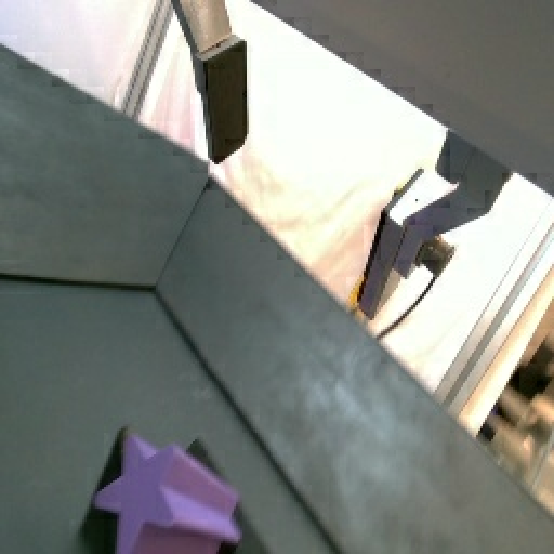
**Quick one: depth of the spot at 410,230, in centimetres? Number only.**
10.4

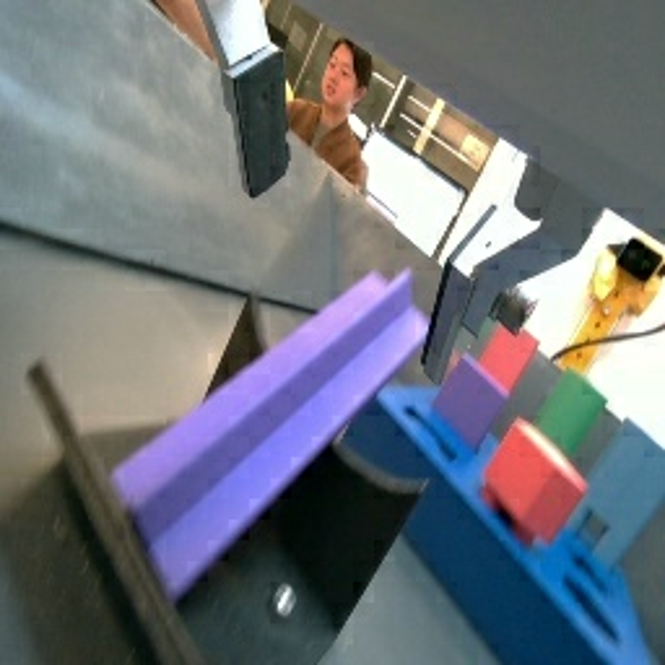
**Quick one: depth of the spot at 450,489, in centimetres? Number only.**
29.1

